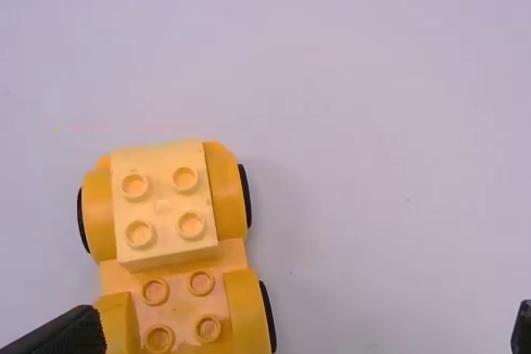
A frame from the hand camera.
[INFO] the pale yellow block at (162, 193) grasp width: 3 cm
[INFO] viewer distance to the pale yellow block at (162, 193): 14 cm
